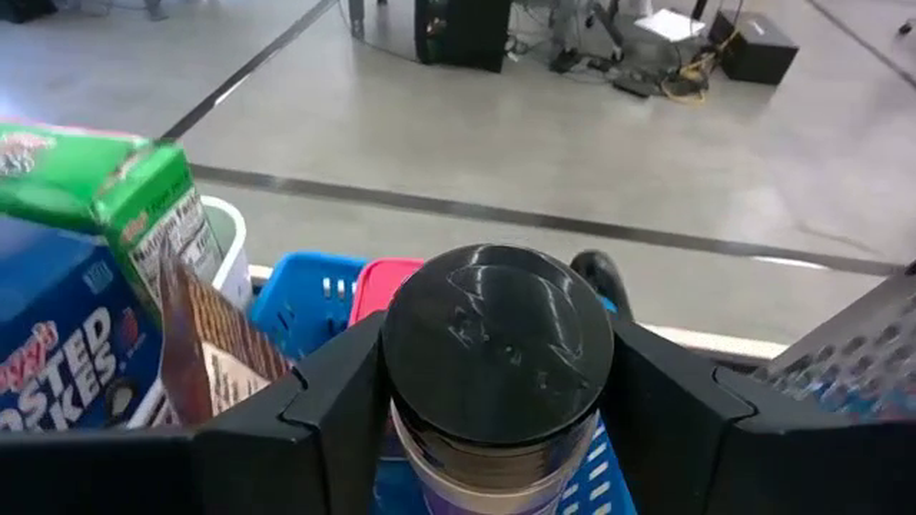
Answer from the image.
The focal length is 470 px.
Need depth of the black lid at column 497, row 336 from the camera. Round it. 9 cm.
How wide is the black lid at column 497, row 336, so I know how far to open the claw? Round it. 4 cm.
